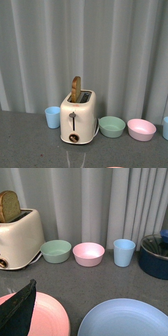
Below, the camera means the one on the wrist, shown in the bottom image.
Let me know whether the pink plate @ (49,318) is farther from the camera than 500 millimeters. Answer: no
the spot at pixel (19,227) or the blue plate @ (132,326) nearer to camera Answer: the blue plate @ (132,326)
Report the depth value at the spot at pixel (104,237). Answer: 687 millimeters
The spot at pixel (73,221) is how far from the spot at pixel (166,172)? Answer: 372 millimeters
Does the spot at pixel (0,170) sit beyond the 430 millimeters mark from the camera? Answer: yes
